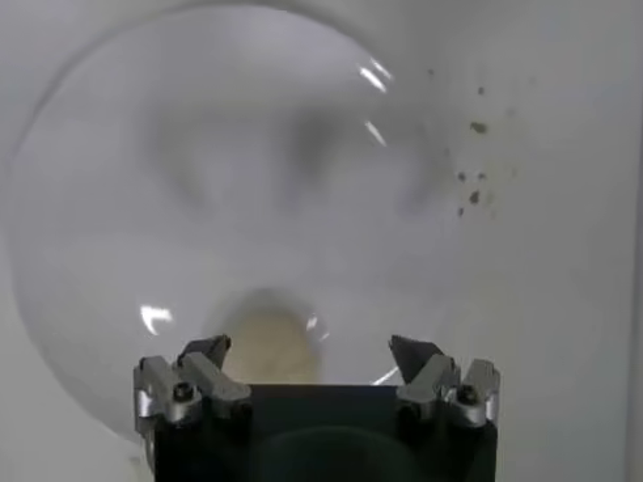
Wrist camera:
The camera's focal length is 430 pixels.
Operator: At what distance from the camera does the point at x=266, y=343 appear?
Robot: Maybe 31.9 centimetres.
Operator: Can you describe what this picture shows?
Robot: A black and silver gripper reaches over a shiny, round, pale object on a whitish surface, with a blurry cream-coloured shape between its fingers and some dark specks off to the right.
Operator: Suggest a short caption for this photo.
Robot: Gripper above a shiny, round, pale object
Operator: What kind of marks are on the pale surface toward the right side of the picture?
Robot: There is a scatter of small, irregular brownish specks.
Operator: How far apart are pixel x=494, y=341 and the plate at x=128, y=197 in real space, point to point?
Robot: Roughly 30.6 centimetres in a straight line.
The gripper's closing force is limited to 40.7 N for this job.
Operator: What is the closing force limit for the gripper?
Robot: The closing force limit is 40.7 N.
